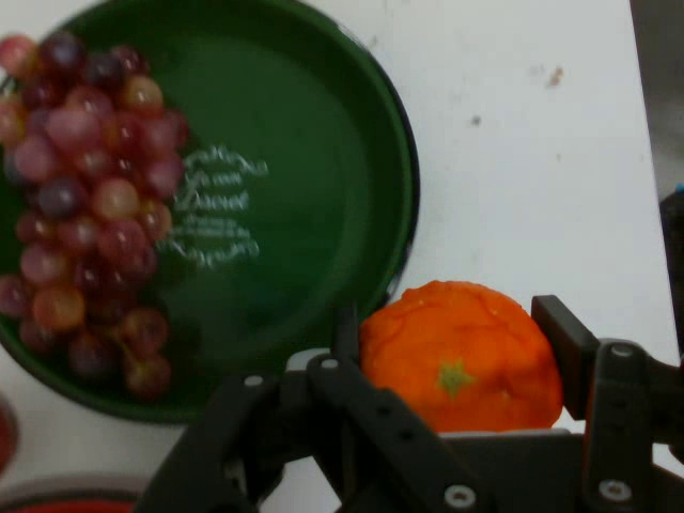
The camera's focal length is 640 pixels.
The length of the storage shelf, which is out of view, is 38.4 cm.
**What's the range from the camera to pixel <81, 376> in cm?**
30.5

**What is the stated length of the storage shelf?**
38.4 cm

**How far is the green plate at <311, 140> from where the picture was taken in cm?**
34.3

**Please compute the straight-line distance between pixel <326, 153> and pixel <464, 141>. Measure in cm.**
7.3

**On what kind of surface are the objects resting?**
A white tabletop

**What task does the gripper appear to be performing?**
Picking up or placing an orange fruit

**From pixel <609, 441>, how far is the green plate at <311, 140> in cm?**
26.2

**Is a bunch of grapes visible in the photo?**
Yes, a bunch of grapes is visible.

